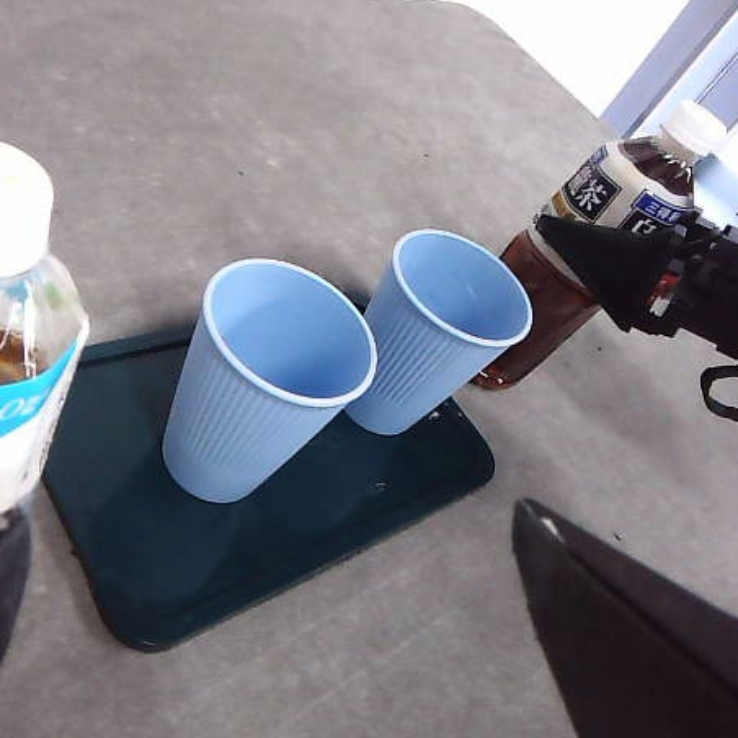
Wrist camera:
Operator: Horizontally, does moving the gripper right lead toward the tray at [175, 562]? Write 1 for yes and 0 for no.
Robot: 0
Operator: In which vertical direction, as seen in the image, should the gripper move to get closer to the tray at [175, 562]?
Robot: down
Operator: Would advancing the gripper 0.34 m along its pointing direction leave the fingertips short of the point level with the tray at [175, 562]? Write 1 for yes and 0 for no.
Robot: 0
